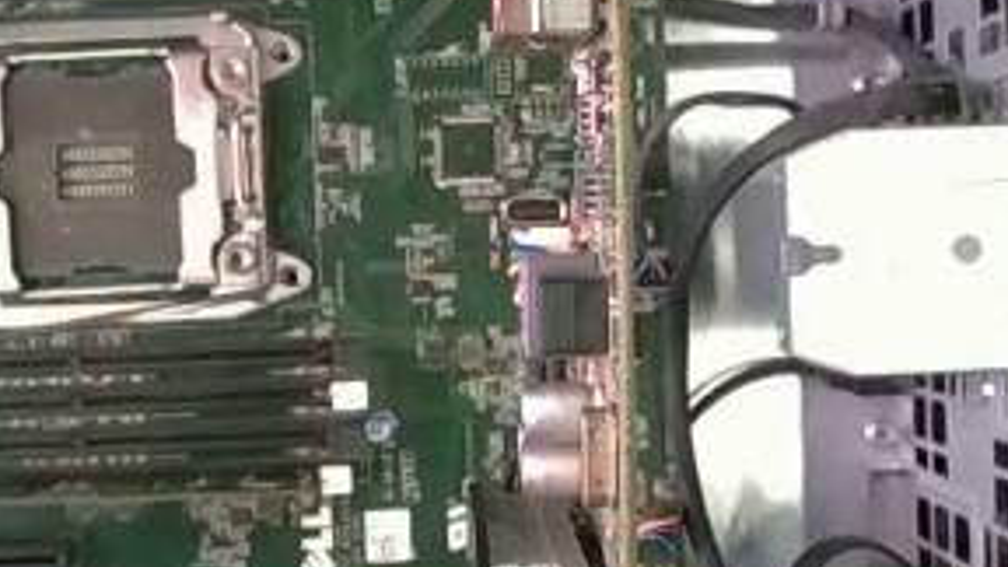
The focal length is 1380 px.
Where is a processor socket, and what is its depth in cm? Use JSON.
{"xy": [89, 145], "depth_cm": 34.1}
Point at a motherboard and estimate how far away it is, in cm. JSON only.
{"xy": [19, 369], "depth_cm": 34.2}
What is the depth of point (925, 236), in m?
0.270
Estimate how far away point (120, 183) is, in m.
0.342
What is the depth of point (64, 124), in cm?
34.1
